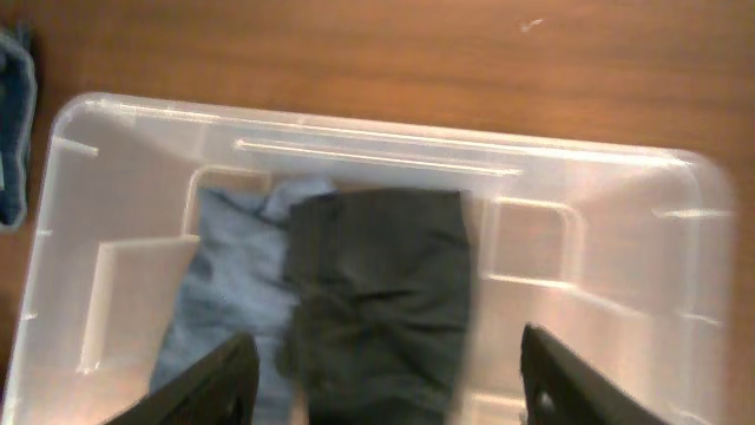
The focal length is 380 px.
Question: How far is the container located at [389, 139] from where the fingertips are?
A. 0.148 meters B. 0.304 meters
Answer: A.

Question: Along the approach axis only, how far from the fingertips to the blue cloth located at [224, 294]?
A. 0.174 meters B. 0.313 meters
Answer: A.

Question: Horizontal alignment with the blue cloth located at [224, 294] requires moving which way, left or right?
A. left B. right
Answer: A.

Question: Distance from the end of the fingers to the dark folded cloth located at [378, 294], please.
A. 0.208 meters B. 0.079 meters C. 0.339 meters D. 0.128 meters
Answer: A.

